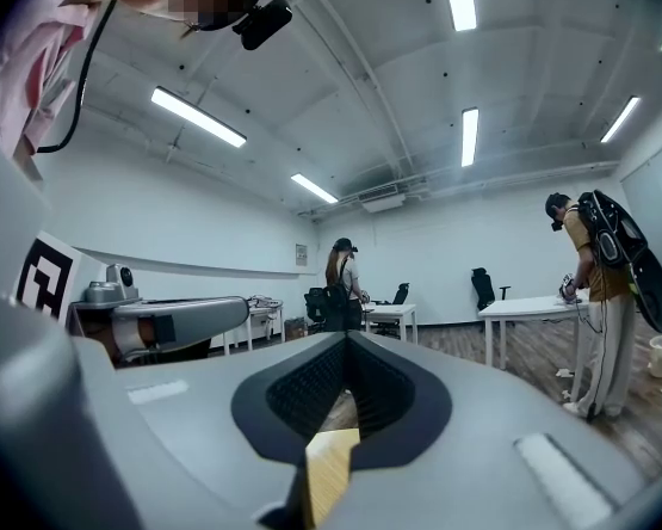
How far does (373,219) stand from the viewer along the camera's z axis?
13.971 feet

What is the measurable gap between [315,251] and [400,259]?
234.5 centimetres

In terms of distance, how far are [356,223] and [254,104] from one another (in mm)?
3423

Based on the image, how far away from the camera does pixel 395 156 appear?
274.5 centimetres

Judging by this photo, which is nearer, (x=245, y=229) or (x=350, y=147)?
(x=350, y=147)

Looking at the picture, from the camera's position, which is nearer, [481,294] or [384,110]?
[384,110]

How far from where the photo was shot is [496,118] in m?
1.696

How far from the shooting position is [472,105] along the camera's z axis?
1.617 meters

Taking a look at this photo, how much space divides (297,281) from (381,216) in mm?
2586

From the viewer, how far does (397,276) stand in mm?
3823

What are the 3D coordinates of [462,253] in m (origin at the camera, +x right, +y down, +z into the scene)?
(2.601, -0.179, 3.028)

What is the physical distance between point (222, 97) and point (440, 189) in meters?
3.890

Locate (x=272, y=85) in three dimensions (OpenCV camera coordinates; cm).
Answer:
(-76.4, -210.0, 150.4)

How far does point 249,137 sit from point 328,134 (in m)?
1.226

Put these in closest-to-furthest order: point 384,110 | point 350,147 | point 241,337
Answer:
point 384,110 < point 350,147 < point 241,337

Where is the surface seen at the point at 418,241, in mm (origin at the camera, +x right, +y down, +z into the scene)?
(1886, -485, 3590)

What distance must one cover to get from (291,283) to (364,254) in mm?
1887

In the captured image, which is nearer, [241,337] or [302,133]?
[302,133]

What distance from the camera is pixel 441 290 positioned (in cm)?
324.3

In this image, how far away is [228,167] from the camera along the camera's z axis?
278.4cm

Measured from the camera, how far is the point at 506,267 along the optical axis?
8.175ft

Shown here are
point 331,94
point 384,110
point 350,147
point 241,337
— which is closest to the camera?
point 331,94

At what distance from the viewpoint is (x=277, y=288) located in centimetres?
392.0
